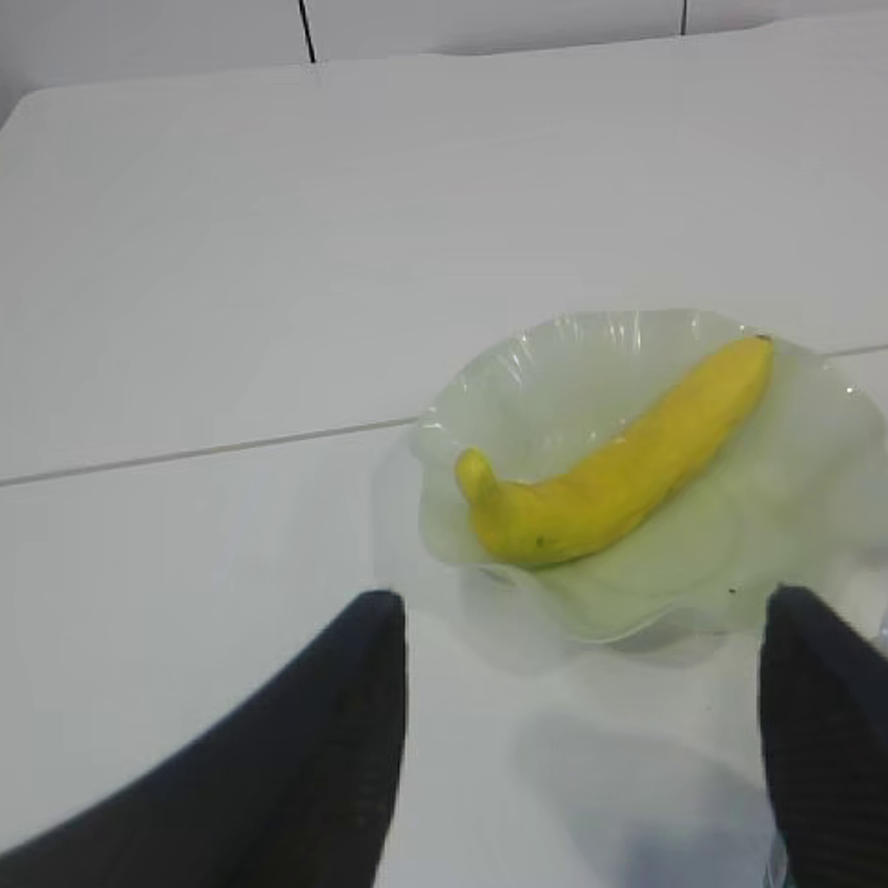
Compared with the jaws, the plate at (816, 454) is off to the right.
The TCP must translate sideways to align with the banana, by 0.7 inches to the right.
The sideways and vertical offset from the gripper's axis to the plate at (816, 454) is 4.5 inches to the right and 3.9 inches down.
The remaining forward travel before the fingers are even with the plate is 12.0 inches.
